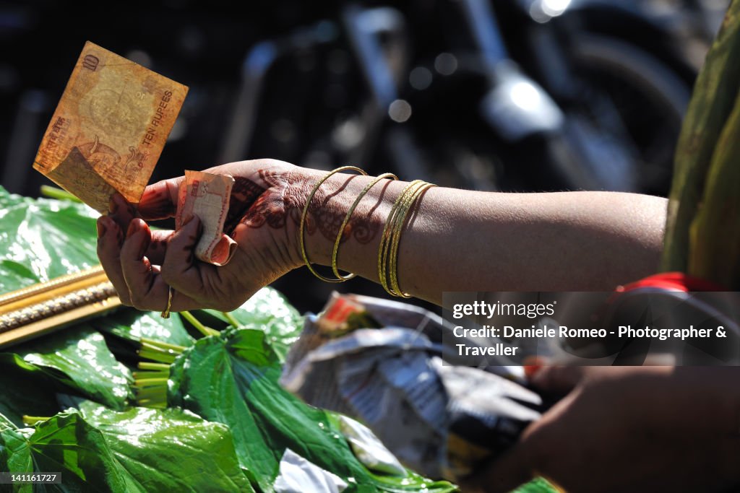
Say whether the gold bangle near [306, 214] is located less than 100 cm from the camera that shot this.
yep
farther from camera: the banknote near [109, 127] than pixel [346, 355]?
yep
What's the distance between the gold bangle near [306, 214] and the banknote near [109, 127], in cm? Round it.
Looks like 13 cm.
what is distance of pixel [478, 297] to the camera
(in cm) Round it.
Maybe 78 cm.
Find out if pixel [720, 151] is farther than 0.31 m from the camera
yep
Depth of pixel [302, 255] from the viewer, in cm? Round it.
Somewhere near 81 cm.
